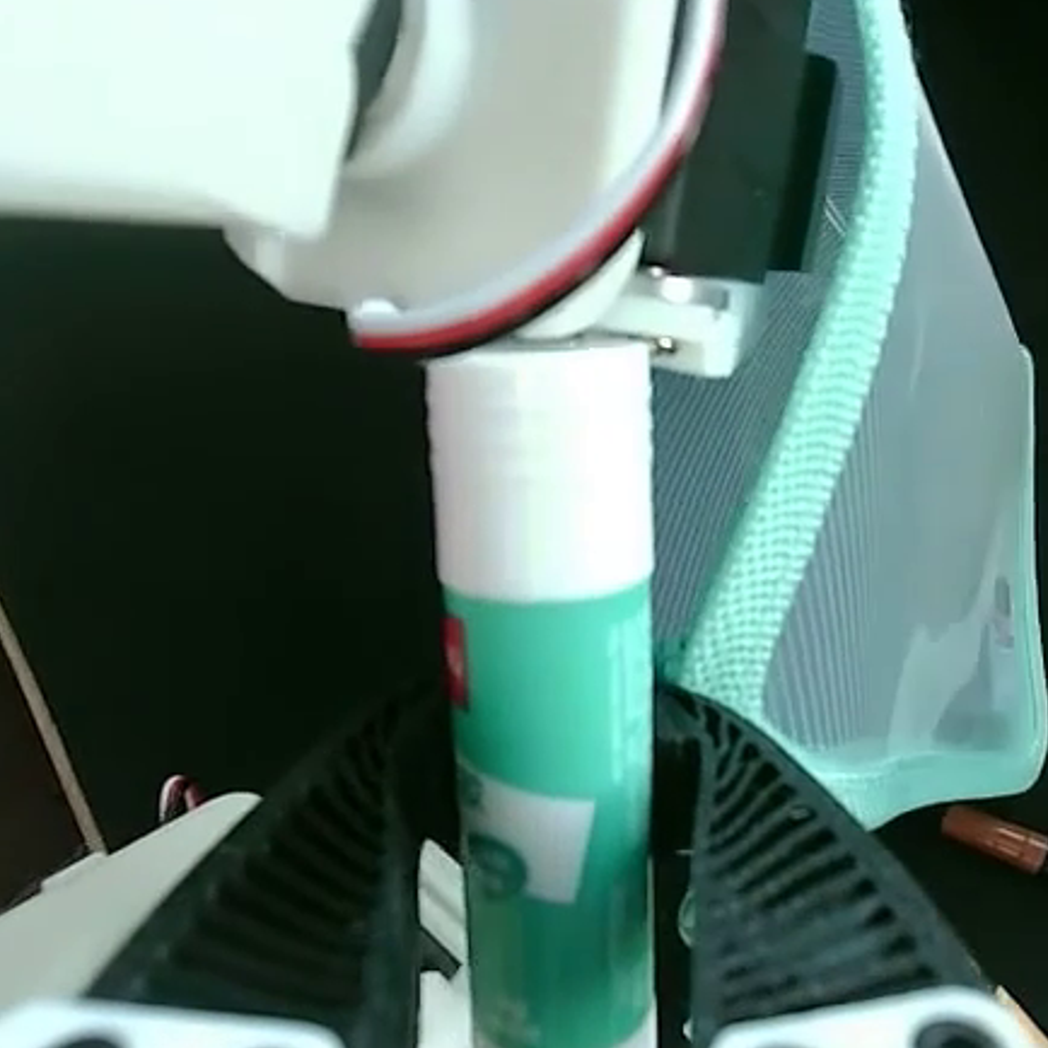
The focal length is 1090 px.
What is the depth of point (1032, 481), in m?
0.319
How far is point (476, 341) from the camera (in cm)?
9.9
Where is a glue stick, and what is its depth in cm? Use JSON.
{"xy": [542, 431], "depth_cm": 10.1}
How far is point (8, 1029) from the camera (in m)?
0.075
